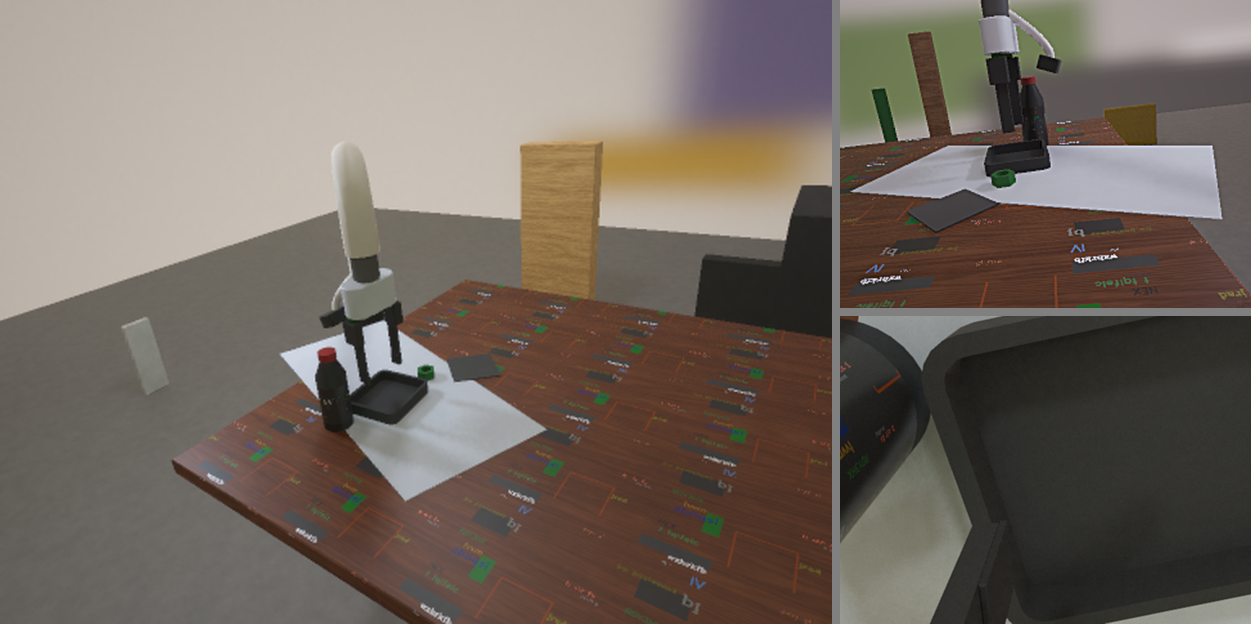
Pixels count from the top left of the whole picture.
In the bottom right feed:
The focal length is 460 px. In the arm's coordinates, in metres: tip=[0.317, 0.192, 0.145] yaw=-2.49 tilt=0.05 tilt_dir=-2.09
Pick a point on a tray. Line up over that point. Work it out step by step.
Tray: at (1157, 437)
Going straight down, the gripper lands at: (1133, 450)
Gap right in the picture ≈ 0.008 m
Gap up in the picture ≈ 0.004 m
Picture right, in the arm's axes = (cos(yaw), sin(yaw)) = (cos(-2.49), sin(-2.49)) = (-0.795, -0.606)
Picture up, in the arm's axes = (-sin(yaw), cos(yaw)) = (0.606, -0.795)
Move = gap right * picture right + gap up * picture up = 0.008 * (-0.795, -0.606) + 0.004 * (0.606, -0.795) = (-0.004, -0.008) m
Goal = tip + move = (0.317, 0.192) + (-0.004, -0.008) = (0.313, 0.184) m
Length of the move = sqrt((-0.004)^2 + (-0.008)^2) = 0.009 m
Already lined up (within 0.02 m)? 0.009 < 0.02, so yes
